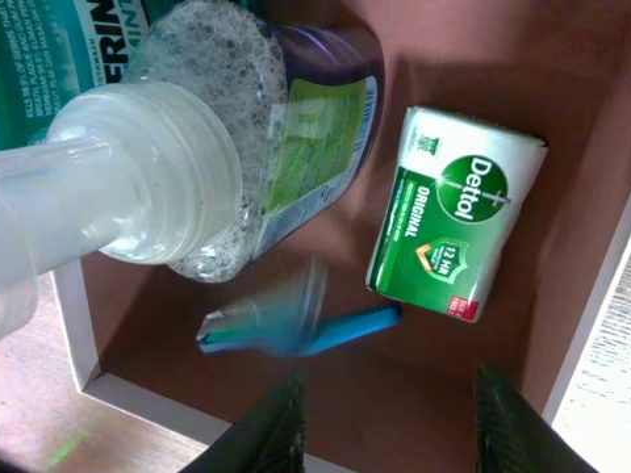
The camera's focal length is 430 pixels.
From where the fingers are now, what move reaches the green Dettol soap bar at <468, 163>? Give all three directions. right 0.035 meters; up 0.027 meters; forward 0.093 meters
